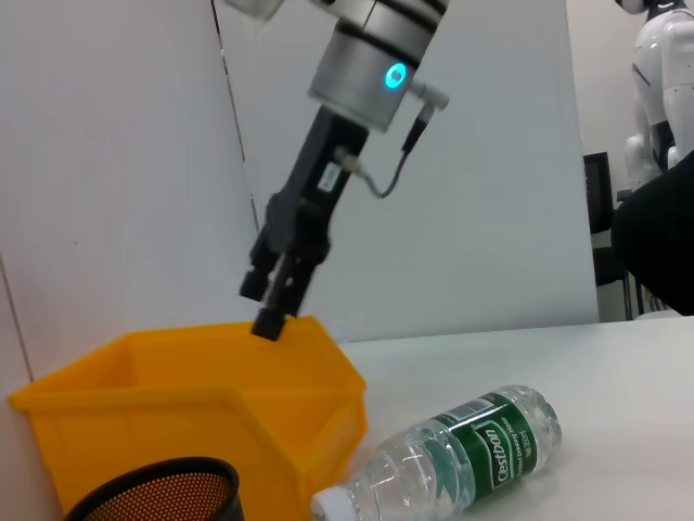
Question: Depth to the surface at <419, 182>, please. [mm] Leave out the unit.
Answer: 752

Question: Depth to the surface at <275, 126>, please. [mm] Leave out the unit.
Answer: 787

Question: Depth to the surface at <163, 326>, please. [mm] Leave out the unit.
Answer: 624

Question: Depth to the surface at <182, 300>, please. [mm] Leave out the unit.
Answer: 659

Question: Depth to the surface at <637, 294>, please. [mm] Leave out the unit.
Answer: 2130

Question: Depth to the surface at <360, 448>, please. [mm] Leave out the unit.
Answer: 531

